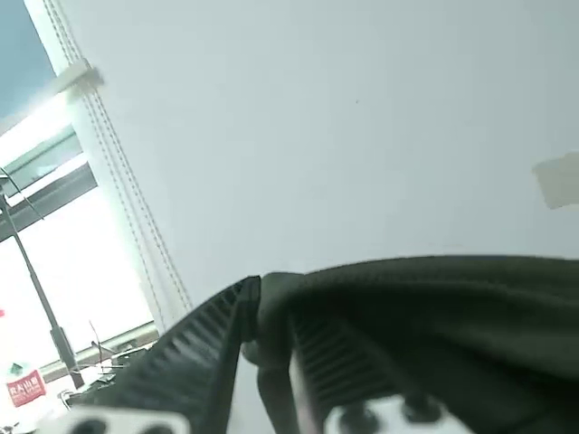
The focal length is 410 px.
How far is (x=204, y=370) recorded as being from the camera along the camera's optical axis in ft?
0.298

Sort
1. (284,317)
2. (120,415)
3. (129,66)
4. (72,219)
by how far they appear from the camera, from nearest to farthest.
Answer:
(120,415) → (284,317) → (129,66) → (72,219)

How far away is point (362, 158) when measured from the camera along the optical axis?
0.637 m

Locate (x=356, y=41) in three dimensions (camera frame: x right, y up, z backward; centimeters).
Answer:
(10.5, 26.8, -62.2)

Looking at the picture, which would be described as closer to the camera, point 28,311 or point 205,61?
point 205,61

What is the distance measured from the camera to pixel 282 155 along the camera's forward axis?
0.660 meters

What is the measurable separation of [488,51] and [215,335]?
0.637 meters

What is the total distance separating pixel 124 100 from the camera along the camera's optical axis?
69.8 cm

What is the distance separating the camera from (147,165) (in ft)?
2.305

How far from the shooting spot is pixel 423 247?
63.1 centimetres

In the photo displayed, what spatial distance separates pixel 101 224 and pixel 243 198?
0.398 metres

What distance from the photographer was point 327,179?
0.650 meters

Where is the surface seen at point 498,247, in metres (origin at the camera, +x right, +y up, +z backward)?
(0.313, -0.044, -0.611)

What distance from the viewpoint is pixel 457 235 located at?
621 mm

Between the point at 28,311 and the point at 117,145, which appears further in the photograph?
the point at 28,311

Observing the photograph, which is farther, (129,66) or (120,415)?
(129,66)

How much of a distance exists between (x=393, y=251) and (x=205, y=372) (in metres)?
0.580

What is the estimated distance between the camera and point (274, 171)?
665 mm

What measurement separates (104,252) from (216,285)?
34.7 cm

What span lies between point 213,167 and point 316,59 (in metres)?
0.238

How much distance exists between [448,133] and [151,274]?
54.1 centimetres

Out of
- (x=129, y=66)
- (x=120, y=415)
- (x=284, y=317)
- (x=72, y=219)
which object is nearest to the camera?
(x=120, y=415)

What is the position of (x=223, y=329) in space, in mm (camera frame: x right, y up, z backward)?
(-17, -29, -106)
